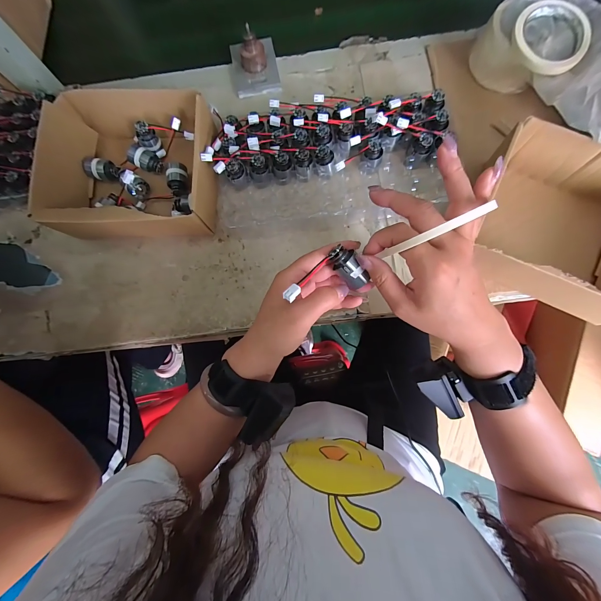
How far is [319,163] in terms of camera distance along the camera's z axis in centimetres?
38.1

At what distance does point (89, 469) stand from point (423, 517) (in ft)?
1.261

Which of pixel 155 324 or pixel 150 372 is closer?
pixel 155 324

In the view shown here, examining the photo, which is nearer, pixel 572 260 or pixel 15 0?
pixel 572 260

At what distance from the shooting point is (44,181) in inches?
13.82

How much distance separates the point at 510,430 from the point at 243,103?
0.552m

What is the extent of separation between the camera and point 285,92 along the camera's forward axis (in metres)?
0.439

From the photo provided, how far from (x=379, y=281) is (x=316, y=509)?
0.188 m

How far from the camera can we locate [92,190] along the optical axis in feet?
1.344

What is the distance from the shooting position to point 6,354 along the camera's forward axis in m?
0.373

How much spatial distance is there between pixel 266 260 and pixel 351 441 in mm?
268

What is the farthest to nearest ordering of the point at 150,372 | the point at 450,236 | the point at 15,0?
the point at 150,372
the point at 15,0
the point at 450,236

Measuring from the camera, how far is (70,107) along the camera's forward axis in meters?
0.382

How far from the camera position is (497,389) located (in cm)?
23.3

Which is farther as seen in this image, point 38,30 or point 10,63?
point 38,30

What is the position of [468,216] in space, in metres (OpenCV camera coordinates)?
(0.121, -0.060, 0.195)

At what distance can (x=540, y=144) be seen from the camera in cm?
34.6

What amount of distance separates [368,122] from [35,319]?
0.538 meters

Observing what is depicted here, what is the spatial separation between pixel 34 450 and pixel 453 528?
1.307ft

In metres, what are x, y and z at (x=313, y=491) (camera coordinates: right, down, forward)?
(0.010, 0.155, 0.219)

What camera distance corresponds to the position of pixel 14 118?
1.314 ft

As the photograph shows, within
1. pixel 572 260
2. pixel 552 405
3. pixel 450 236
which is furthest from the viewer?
pixel 572 260

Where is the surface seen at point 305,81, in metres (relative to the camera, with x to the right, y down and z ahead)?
(0.009, -0.355, 0.439)
